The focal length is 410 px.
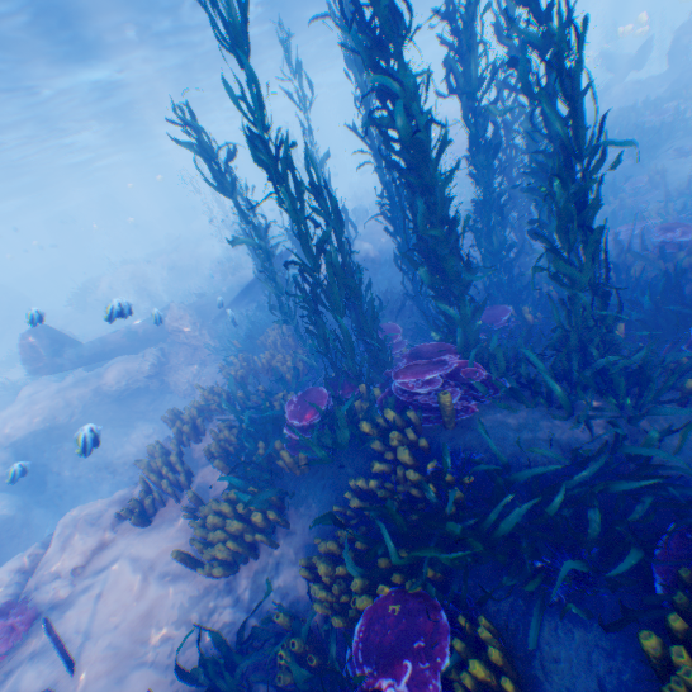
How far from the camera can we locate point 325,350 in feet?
24.3

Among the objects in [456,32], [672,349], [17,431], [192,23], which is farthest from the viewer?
[192,23]

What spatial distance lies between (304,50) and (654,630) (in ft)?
129

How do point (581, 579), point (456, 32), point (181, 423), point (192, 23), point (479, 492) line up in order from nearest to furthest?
point (581, 579) < point (479, 492) < point (456, 32) < point (181, 423) < point (192, 23)

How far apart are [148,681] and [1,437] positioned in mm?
15139

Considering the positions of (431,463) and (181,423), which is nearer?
(431,463)

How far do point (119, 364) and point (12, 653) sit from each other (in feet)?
37.7

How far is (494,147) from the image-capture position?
7.96 m

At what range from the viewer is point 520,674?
3835 millimetres

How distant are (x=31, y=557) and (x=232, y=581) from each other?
554 centimetres

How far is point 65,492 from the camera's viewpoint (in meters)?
17.7

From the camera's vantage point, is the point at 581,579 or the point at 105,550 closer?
the point at 581,579

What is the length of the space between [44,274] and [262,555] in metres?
58.2

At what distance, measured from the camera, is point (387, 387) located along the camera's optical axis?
7750 millimetres

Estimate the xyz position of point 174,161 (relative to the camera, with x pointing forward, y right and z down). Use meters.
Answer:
(63.40, -26.82, -28.64)

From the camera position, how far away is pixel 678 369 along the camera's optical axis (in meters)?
5.36

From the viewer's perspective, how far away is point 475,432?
5.79 m

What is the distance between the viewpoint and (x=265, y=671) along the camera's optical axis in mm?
5228

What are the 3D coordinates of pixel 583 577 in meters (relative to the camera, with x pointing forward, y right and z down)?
(4.04, 2.37, 2.31)

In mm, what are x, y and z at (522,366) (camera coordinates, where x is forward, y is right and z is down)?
(5948, 2568, 315)

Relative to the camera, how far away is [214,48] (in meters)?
24.2

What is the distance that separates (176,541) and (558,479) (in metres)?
6.44

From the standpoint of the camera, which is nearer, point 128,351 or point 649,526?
point 649,526
